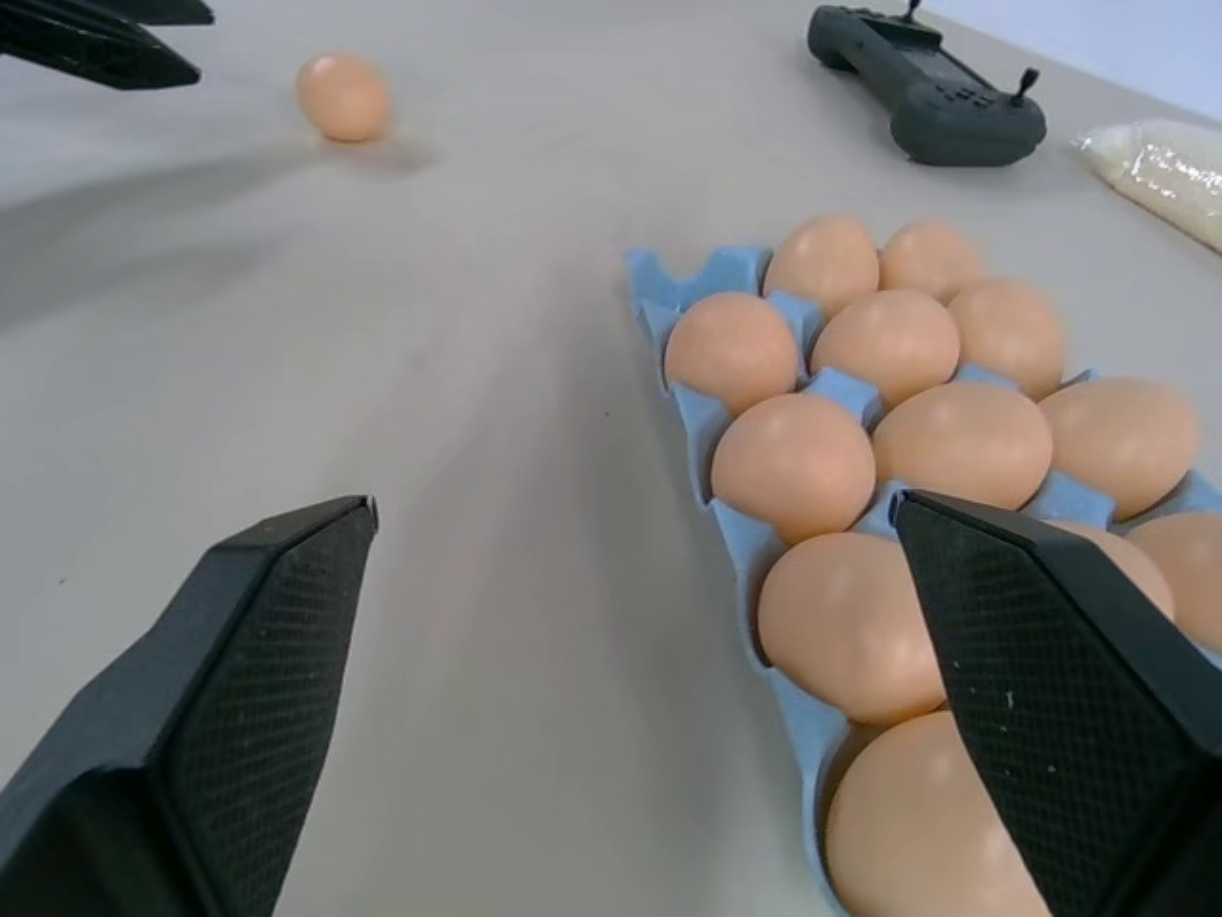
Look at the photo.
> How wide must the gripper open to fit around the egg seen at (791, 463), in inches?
Probably around 1.5 inches.
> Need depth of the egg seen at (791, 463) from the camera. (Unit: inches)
About 7.1 inches.
